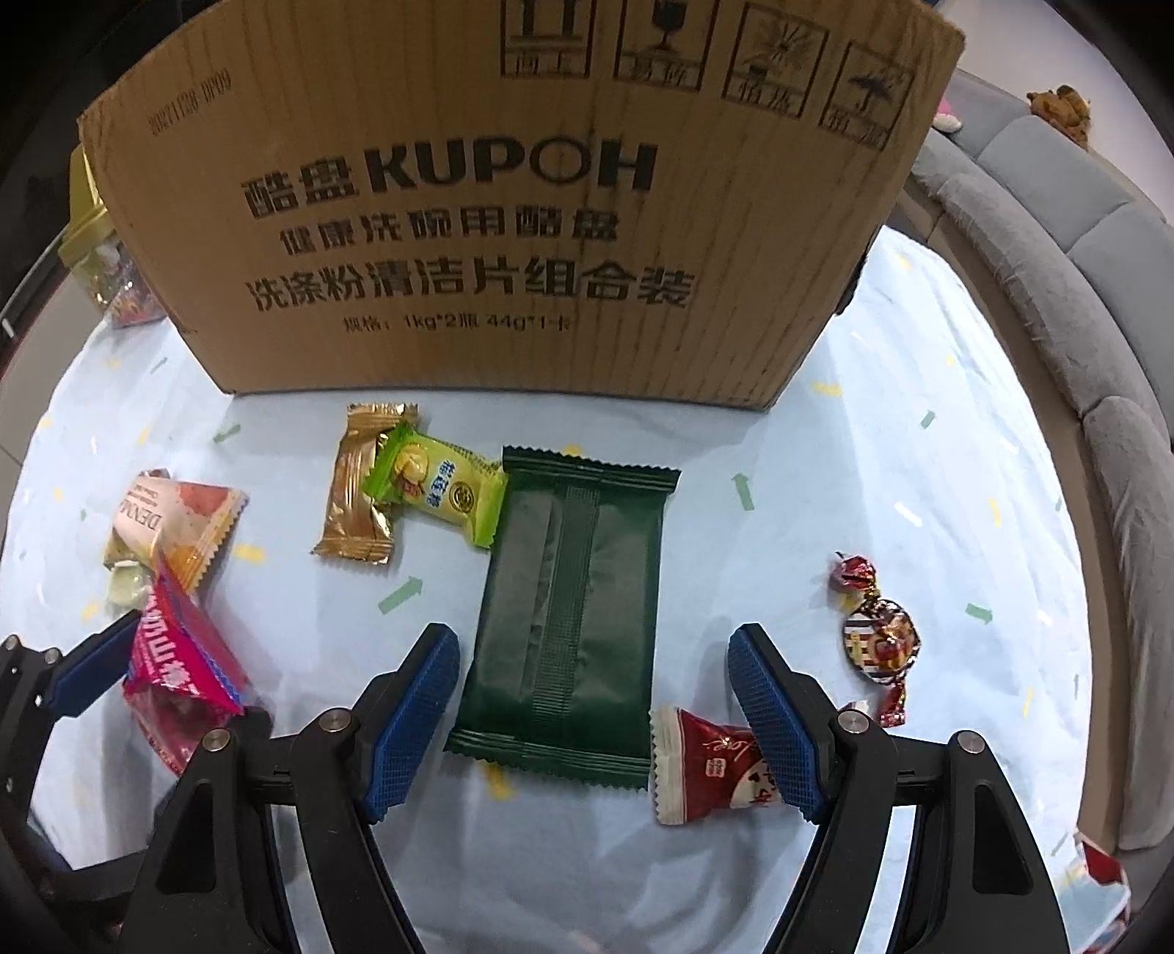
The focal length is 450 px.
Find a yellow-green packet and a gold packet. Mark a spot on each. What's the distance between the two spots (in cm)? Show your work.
Yellow-green packet: pixel (422, 472), depth ≈ 12.3 cm
Gold packet: pixel (356, 531), depth ≈ 12.4 cm
Gap across the image ≈ 2.9 cm
Depth gap = 12.4 - 12.3 = 0.1 cm
Distance = sqrt(gap across the image^2 + depth gap^2) = sqrt(2.9^2 + 0.1^2) = 2.9 cm
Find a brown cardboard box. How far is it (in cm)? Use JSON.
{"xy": [605, 197], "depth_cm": 8.4}
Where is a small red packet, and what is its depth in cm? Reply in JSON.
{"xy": [711, 766], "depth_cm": 9.6}
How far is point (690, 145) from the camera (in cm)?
7.0
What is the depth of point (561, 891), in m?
0.09
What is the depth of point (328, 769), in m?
0.06
